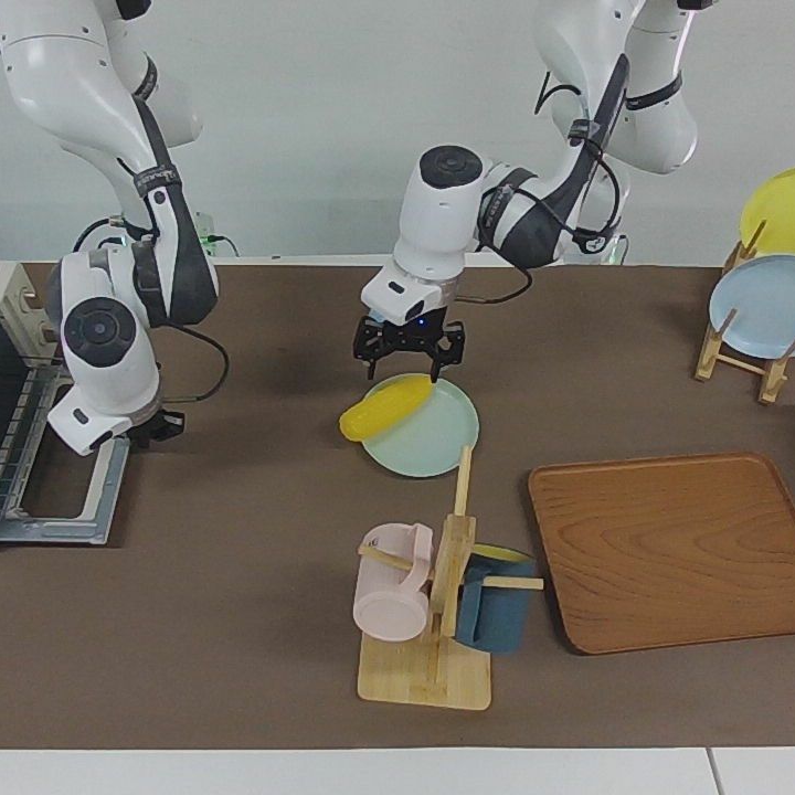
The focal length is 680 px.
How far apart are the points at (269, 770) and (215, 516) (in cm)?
33.0
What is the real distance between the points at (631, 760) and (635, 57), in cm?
94.8
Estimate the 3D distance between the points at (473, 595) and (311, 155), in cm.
139.6
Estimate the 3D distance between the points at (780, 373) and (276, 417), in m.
0.797
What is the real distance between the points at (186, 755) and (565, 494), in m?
0.593
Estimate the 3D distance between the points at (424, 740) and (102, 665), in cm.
40.0
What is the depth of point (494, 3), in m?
1.476
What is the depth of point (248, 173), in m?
1.809
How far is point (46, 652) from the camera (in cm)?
84.0
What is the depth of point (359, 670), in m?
0.830
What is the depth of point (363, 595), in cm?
68.7
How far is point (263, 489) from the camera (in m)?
0.977
